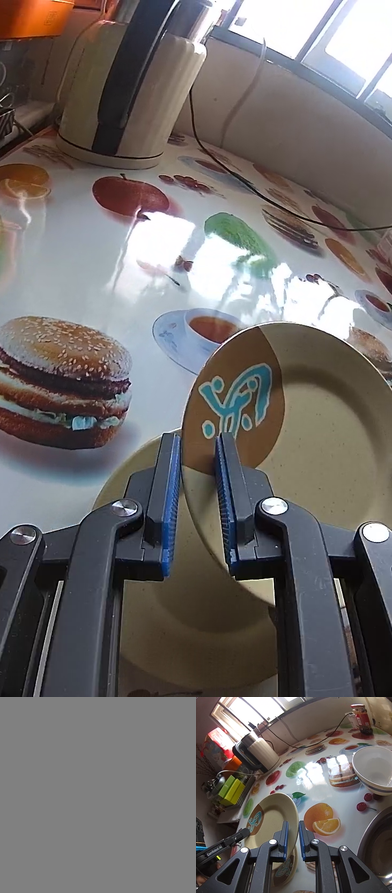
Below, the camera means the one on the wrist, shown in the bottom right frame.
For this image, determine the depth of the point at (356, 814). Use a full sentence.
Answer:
Relative to the camera, the point at (356, 814) sits at a depth of 138 millimeters.
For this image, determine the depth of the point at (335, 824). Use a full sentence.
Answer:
Relative to the camera, the point at (335, 824) sits at a depth of 152 millimeters.
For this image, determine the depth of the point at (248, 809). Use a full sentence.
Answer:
Relative to the camera, the point at (248, 809) sits at a depth of 381 millimeters.
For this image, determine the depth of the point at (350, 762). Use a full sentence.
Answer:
Relative to the camera, the point at (350, 762) sits at a depth of 212 millimeters.
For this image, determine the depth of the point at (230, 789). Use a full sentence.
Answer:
Relative to the camera, the point at (230, 789) sits at a depth of 450 millimeters.
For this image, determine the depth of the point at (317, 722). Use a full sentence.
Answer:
Relative to the camera, the point at (317, 722) sits at a depth of 420 millimeters.
